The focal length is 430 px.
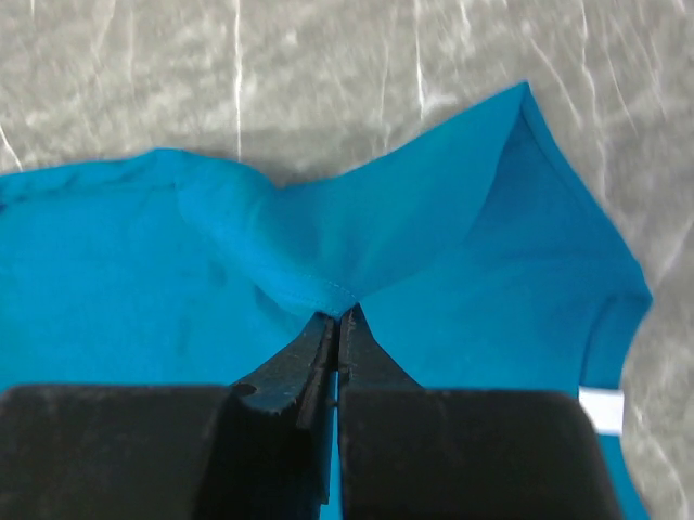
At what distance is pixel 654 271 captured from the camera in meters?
0.249

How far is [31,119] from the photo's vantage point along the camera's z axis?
0.298 meters

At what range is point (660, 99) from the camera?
0.779 ft

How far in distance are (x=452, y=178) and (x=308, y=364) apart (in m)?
0.172

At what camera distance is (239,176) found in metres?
0.241

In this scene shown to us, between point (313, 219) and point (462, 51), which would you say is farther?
point (462, 51)

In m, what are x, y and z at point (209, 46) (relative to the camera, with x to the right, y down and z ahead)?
(-0.094, -0.137, 0.272)

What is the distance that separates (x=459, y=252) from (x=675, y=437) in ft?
0.576

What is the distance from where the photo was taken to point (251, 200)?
9.03 inches

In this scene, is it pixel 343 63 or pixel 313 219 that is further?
pixel 343 63

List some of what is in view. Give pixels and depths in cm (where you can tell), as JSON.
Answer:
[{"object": "white label", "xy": [603, 412], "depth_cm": 25.4}, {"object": "hem", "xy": [325, 284]}]

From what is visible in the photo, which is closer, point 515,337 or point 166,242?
point 515,337

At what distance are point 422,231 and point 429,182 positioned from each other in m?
0.030

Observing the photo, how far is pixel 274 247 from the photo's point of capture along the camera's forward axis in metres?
0.214

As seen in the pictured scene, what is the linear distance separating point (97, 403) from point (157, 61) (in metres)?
0.305

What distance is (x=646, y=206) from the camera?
0.245 meters

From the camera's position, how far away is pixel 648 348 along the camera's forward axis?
0.255 meters

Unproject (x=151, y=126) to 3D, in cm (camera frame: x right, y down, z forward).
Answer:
(-13.8, -8.9, 28.5)
